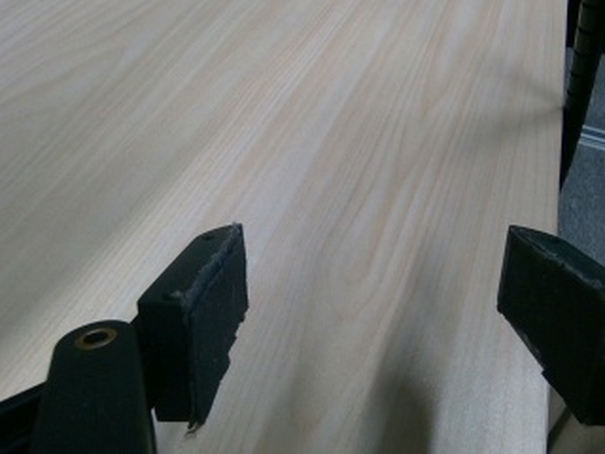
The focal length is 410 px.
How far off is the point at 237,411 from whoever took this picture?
12.5 cm
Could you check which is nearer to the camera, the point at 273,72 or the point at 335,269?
the point at 335,269
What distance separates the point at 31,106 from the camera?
20.7 cm
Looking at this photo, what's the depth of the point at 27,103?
20.9 cm
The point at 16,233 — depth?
16.4 cm
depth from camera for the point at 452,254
15.4 cm
